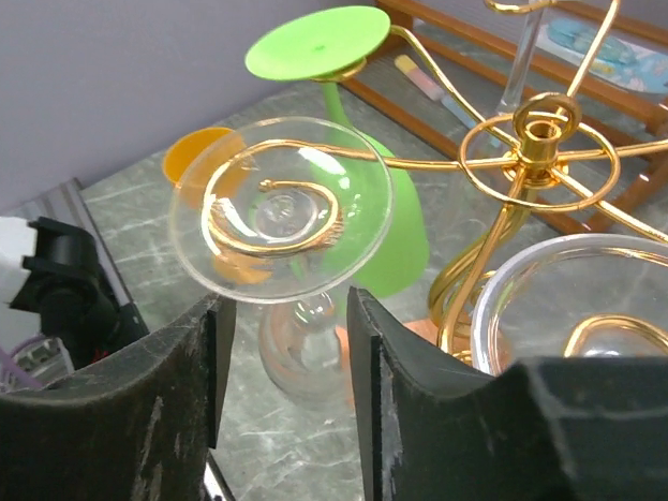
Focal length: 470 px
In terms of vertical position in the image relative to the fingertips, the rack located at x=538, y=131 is further up.
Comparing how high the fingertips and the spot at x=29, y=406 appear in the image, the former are higher.
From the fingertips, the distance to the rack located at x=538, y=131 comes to 11.2 centimeters.
